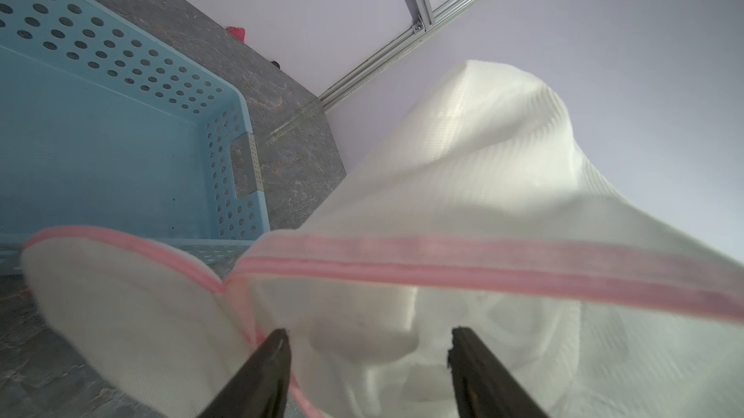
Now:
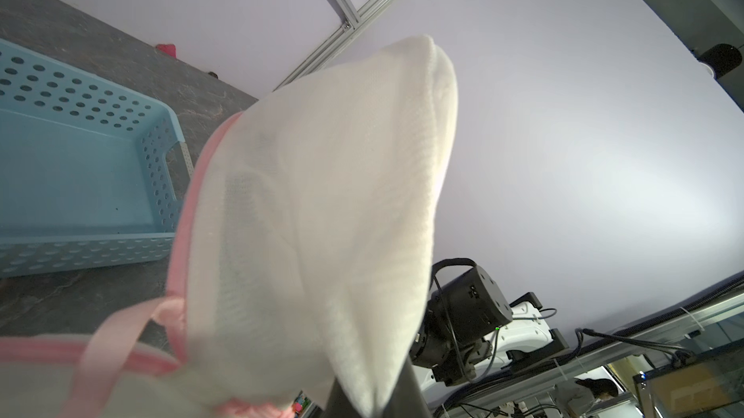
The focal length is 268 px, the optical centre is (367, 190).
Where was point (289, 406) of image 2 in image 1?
moved
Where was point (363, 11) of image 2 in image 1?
[440, 11]
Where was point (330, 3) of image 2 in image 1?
[406, 0]
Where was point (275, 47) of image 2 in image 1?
[341, 42]
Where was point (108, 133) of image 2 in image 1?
[174, 114]
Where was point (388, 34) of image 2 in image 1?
[463, 40]
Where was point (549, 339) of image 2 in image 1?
out of view
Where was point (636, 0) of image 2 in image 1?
out of view
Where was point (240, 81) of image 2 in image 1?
[300, 74]
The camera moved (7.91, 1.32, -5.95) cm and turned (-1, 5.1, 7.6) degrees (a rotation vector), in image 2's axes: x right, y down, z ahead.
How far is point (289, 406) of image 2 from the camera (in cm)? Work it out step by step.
Match in image 1: it moved, so can't triangulate
Estimated depth ~ 9.9 cm
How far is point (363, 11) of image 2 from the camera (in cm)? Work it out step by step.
Match in image 1: (440, 11)
Lens distortion: small, but non-square pixels can throw off triangulation
Estimated depth ~ 79.2 cm
